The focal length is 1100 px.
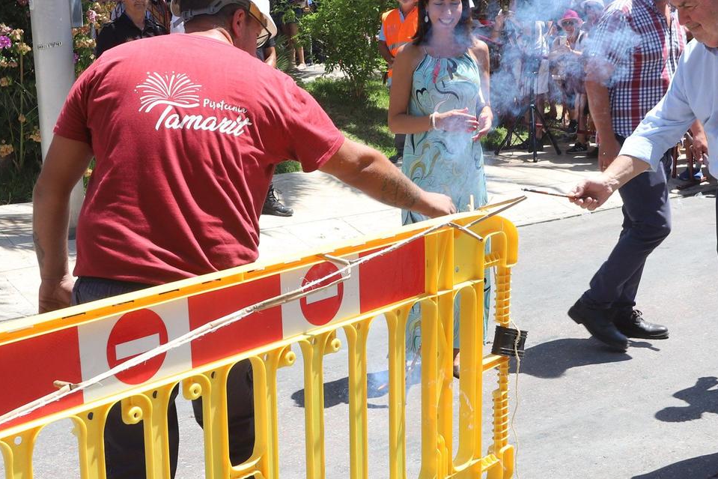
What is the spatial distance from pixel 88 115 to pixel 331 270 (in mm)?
773

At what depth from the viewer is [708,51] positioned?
13.5 feet

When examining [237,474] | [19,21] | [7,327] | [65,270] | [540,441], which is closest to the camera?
[7,327]

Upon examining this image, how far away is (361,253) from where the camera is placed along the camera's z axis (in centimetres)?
298

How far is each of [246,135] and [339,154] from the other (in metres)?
0.28

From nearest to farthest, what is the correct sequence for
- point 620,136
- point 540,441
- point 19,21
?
1. point 540,441
2. point 620,136
3. point 19,21

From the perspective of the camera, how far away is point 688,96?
4.26m

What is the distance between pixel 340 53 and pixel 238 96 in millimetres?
11433

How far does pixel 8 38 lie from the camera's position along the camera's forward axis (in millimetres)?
9483

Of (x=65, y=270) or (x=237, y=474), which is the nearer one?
(x=237, y=474)

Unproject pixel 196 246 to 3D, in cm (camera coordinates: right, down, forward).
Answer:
(-43, 2, 290)

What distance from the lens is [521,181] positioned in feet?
36.3

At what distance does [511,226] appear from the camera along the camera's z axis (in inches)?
133

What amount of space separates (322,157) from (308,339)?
56 centimetres

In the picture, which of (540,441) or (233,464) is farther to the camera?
(540,441)

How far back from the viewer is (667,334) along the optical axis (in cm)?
610

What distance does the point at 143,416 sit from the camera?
2430 mm

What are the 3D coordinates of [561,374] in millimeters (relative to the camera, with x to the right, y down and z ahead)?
(1018, 676, 5542)

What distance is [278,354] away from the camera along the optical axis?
2730 mm

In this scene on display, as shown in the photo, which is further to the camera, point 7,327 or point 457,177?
point 457,177

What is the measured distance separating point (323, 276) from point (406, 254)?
326mm

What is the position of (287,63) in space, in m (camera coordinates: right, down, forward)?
(-1.10, -2.69, 16.74)

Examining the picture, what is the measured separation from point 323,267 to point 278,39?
13096 millimetres
